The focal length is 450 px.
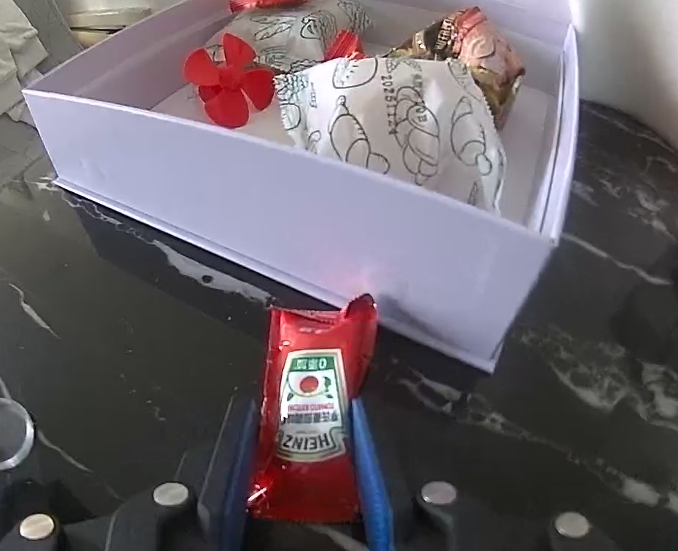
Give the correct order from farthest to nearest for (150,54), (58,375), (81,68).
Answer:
(150,54)
(81,68)
(58,375)

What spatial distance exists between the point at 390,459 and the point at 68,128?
17.7 centimetres

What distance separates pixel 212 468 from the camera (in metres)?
0.09

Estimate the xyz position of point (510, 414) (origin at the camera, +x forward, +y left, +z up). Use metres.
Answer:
(0.132, -0.056, -0.044)

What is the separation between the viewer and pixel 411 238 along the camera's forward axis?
0.394 ft

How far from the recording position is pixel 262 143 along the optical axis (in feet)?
0.40

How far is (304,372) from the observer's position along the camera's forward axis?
12.8 centimetres

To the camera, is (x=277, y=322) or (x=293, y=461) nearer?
(x=293, y=461)

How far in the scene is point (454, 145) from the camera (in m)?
0.16

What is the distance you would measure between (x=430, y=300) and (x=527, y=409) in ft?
0.16

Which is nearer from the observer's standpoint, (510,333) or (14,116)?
(510,333)

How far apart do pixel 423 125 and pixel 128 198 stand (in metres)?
0.13

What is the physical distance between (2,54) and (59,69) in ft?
2.20

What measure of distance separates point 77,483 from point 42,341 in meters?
0.06

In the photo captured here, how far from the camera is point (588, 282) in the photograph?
6.60 inches

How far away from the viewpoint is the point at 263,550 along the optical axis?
0.10 m

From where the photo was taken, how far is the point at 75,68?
178mm

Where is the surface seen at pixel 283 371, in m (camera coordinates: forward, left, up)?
(0.130, 0.016, -0.028)

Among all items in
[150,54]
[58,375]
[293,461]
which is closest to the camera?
[293,461]

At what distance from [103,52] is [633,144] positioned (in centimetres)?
32.5

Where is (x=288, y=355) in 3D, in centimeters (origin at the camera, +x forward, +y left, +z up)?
(13.2, 1.5, -2.4)

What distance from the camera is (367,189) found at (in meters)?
0.12
